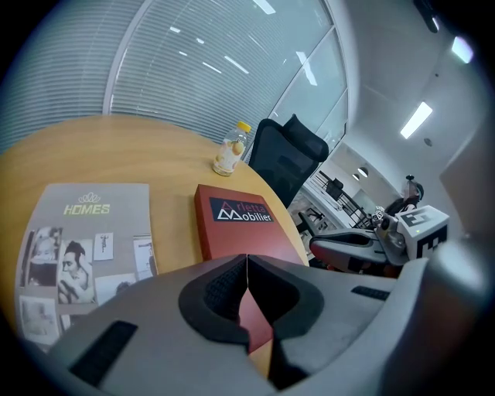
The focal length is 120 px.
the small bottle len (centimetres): 16.4
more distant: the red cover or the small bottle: small bottle
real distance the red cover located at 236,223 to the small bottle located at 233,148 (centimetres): 21.3
